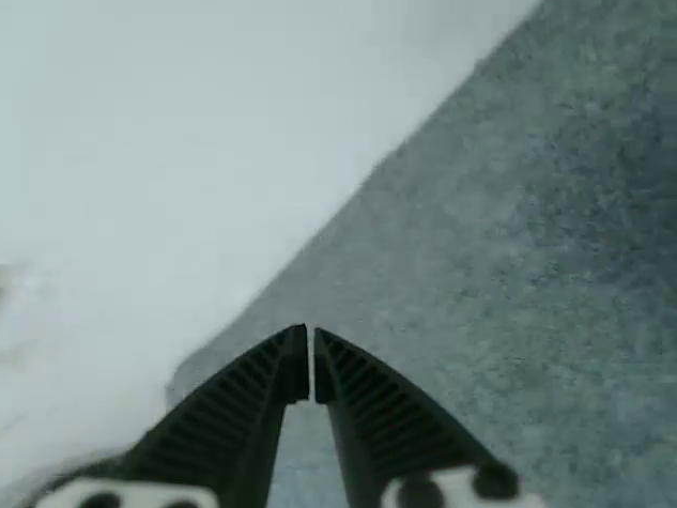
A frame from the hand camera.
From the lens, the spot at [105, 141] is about 33.3 centimetres away.
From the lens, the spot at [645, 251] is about 26.3 centimetres away.
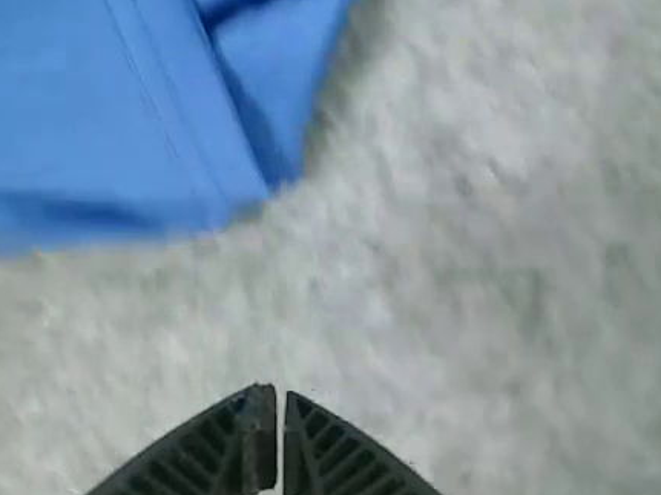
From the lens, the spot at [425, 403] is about 22.0 centimetres away.
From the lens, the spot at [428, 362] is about 21.9 centimetres away.
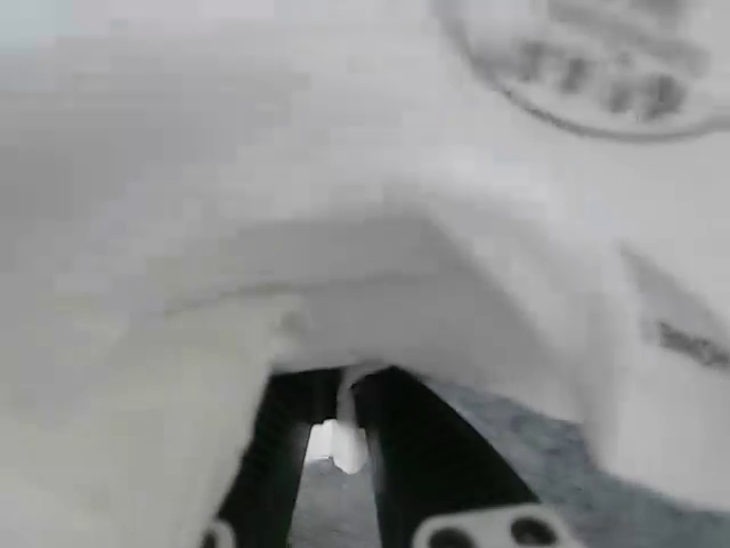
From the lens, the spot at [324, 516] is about 22.0 centimetres away.
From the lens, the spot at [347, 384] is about 14.5 centimetres away.
